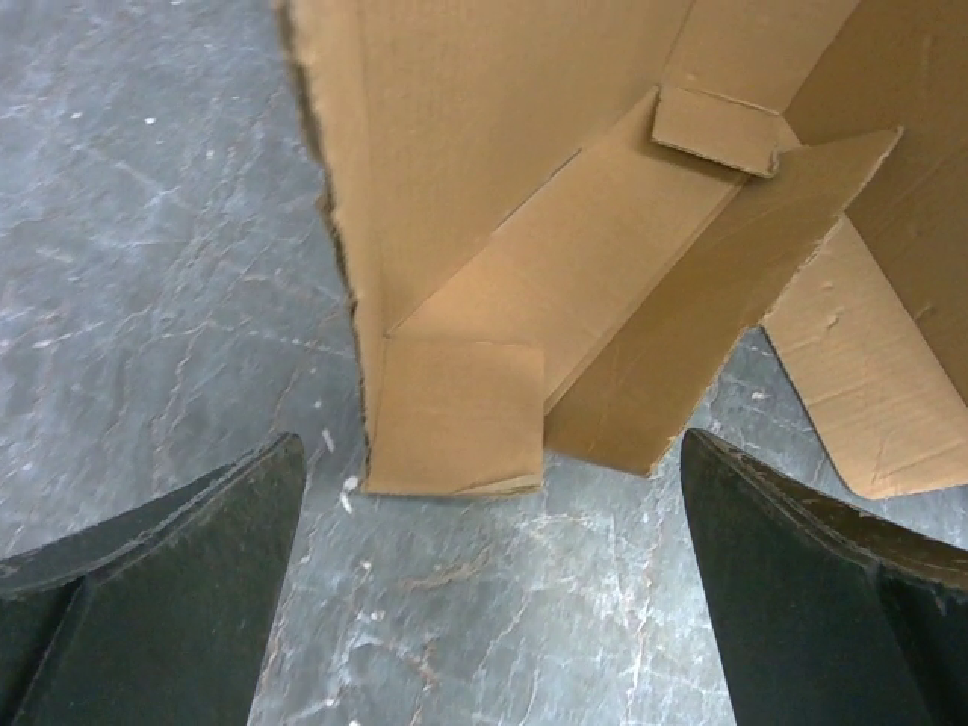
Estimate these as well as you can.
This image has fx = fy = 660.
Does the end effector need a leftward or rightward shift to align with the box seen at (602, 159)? The box seen at (602, 159)? right.
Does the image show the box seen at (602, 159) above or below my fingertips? In the image, the box seen at (602, 159) is above the fingertips.
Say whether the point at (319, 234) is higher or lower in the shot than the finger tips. The point at (319, 234) is higher in the shot.
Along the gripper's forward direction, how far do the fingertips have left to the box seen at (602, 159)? I'd say 16.9 cm.
